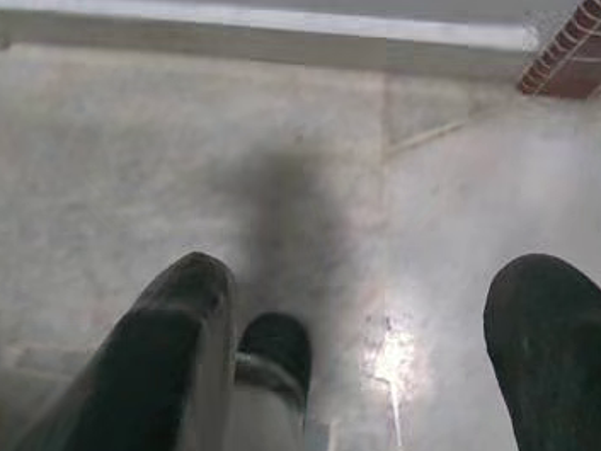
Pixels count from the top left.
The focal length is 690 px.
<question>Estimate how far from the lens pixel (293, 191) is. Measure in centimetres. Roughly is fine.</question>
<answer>66</answer>
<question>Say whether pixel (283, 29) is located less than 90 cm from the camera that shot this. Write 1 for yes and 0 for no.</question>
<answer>1</answer>
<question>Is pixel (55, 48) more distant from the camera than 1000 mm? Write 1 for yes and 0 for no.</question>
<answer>0</answer>
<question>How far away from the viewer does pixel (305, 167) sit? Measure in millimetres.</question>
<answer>659</answer>
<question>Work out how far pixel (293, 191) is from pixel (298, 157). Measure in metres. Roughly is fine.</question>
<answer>0.03</answer>
